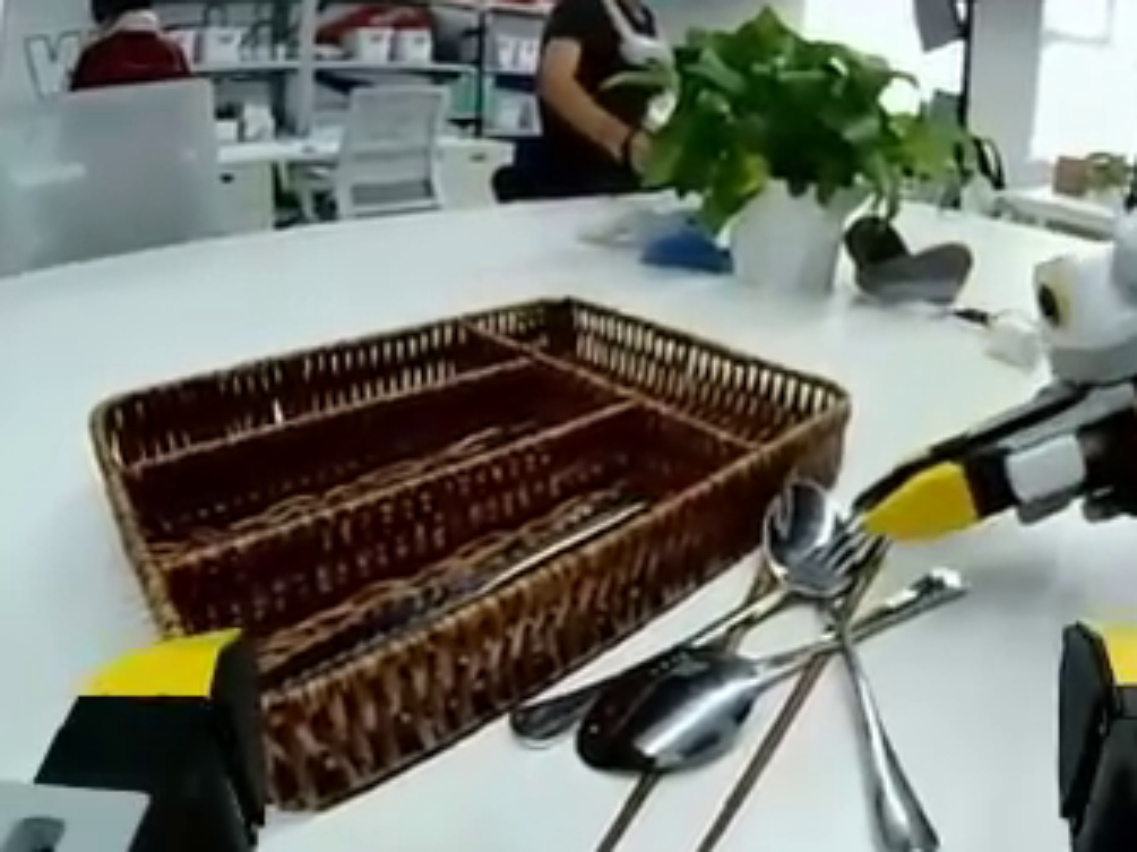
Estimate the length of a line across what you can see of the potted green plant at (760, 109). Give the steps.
True size ≈ 27.0 cm
Opposite edges: (689, 35), (856, 209)
Size in pixels = √((856 - 689)² + (209 - 35)²) = 241 px
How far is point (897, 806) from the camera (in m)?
0.186
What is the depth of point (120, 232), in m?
0.874
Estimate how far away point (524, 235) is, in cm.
103.1
